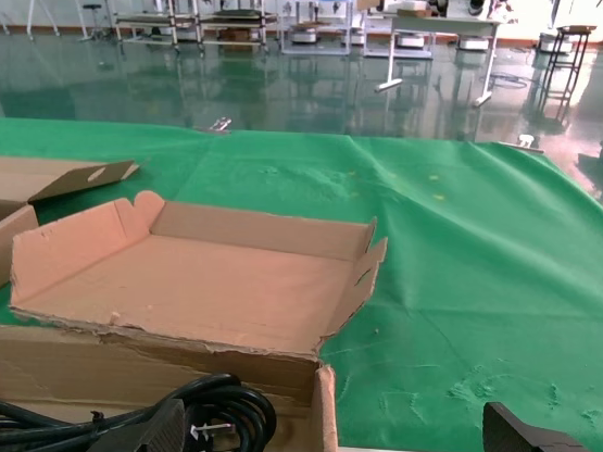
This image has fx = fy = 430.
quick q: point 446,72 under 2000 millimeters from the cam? no
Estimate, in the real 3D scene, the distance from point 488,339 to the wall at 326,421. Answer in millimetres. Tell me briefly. roughly 174 millimeters
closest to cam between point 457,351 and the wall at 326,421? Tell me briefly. I'd say the wall at 326,421.
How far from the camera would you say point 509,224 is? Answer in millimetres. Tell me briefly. 468 millimeters from the camera.
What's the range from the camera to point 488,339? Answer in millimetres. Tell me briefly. 321 millimeters, roughly.
